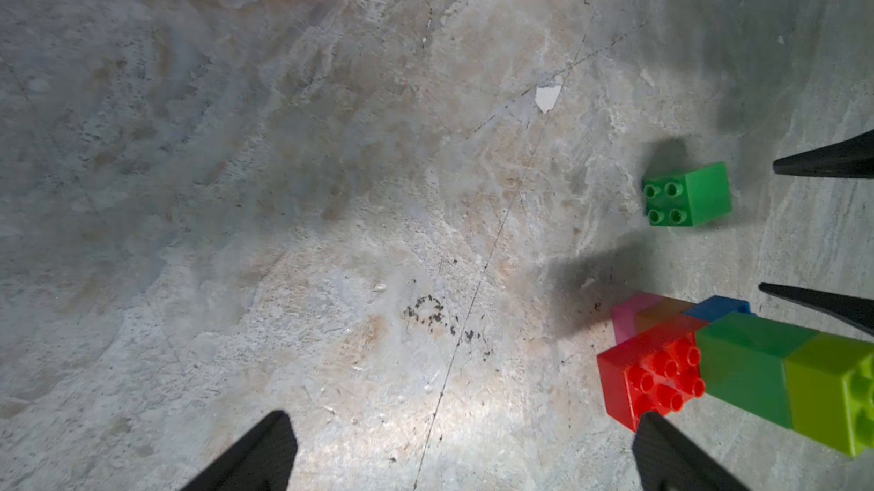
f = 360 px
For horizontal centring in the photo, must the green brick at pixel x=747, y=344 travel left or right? left
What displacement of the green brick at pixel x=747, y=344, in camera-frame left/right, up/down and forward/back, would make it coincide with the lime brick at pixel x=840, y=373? 0.01 m to the right / 0.00 m down / 0.03 m back
